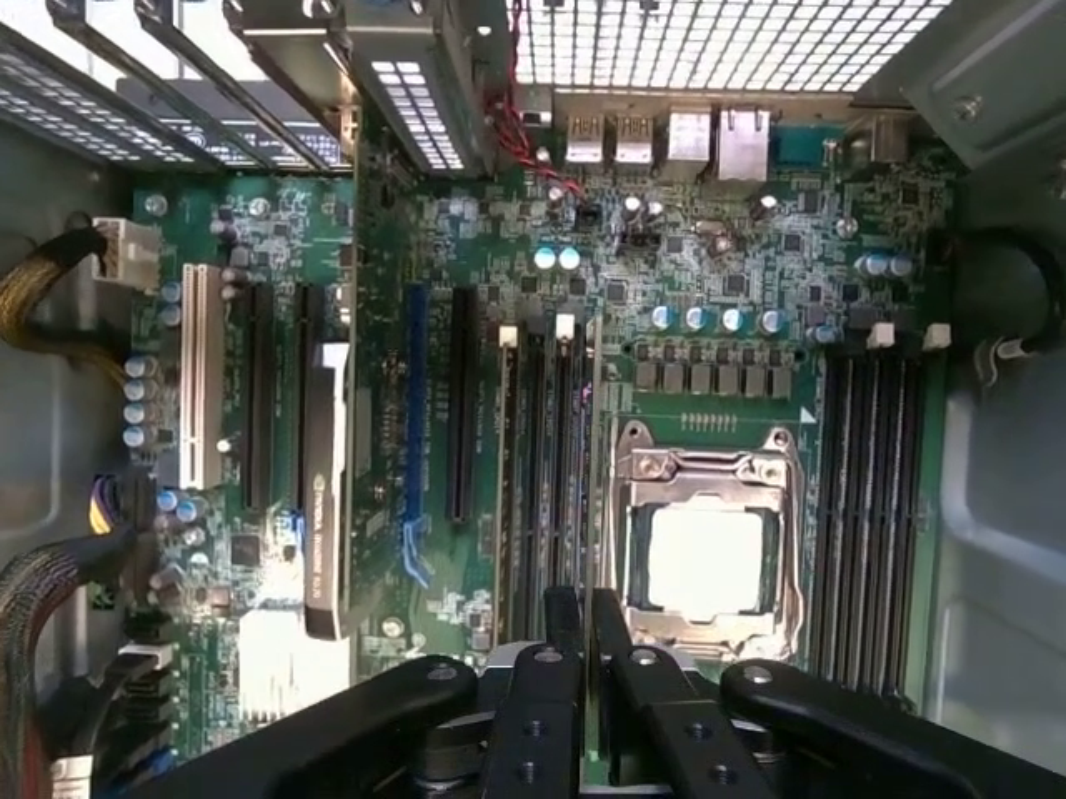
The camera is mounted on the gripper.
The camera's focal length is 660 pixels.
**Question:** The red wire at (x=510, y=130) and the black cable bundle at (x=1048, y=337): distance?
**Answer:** ~18.8 cm.

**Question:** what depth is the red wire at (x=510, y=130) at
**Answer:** ~23.2 cm.

